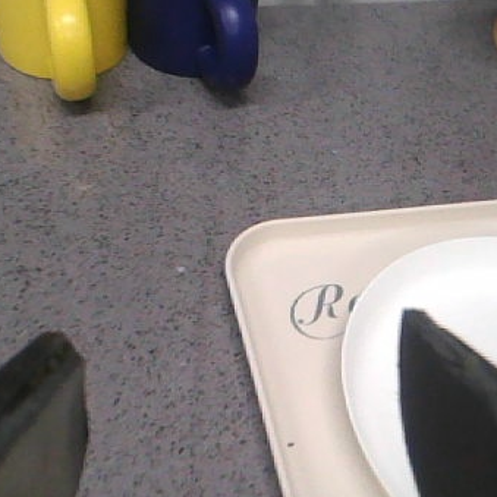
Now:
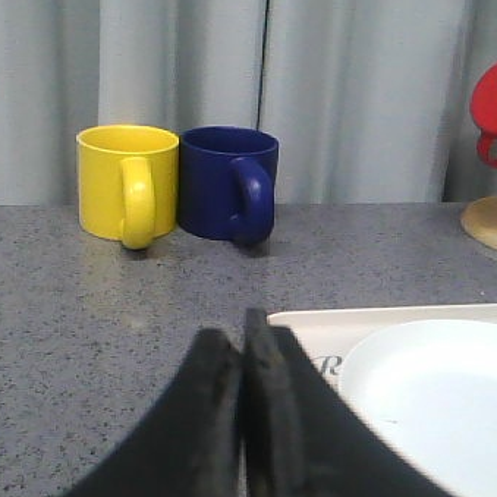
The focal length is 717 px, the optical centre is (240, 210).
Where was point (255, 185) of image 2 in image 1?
[232, 13]
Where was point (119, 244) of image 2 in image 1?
[51, 88]
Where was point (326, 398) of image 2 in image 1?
on the gripper
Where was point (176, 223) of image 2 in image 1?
[128, 48]
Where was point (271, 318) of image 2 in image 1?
[253, 225]
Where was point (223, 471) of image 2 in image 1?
on the gripper
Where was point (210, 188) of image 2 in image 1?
[170, 9]
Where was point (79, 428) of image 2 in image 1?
hidden
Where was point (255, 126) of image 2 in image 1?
out of view
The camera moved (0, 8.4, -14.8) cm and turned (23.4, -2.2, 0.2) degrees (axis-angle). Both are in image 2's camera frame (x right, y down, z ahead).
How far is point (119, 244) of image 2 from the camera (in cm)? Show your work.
Match in image 1: (51, 88)
Lens distortion: small
With the camera's turn undone = (51, 88) rotated by (-23.4, 2.2, -0.2) degrees = (78, 386)
Parallax in y = 386 - 244 = 142 px
Pixels from centre = 386 - 210 = 176 px
Depth = (focal length * move down - pixels from centre * move ahead) / parallax = (717 * 8.4 - 176 * (-14.8)) / 142 = (6022.8 - (-2604.8)) / 142 = 8627.6 / 142 = 60.8 cm
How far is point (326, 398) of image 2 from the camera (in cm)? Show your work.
Match in image 1: it moves with the camera, so can't triangulate
Depth: about 9.3 cm
